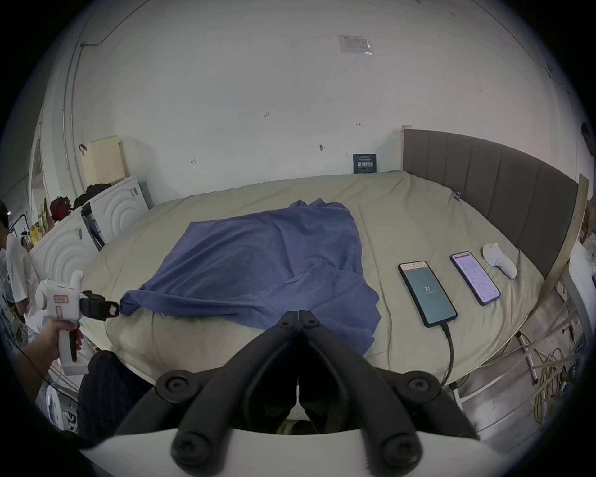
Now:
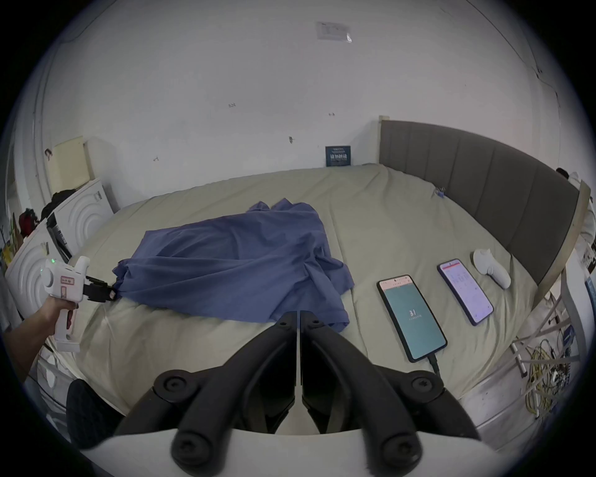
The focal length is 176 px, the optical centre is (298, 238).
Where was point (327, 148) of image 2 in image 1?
[354, 156]
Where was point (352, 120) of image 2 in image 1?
[377, 130]
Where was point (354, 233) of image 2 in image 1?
[380, 228]
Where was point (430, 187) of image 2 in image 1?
[448, 192]
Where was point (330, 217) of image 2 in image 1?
[359, 215]
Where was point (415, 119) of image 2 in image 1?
[435, 128]
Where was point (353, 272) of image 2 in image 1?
[379, 257]
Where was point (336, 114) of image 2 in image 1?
[362, 123]
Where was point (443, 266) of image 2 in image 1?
[455, 256]
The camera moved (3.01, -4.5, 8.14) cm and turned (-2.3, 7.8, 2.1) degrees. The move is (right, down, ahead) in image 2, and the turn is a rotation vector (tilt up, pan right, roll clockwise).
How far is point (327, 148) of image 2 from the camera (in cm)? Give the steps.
In image 1: (354, 156)
Lens distortion: too large to triangulate
Depth by eye ≈ 104.2 cm
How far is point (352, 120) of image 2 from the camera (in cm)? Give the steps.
In image 1: (377, 130)
Lens distortion: too large to triangulate
Depth by eye ≈ 93.9 cm
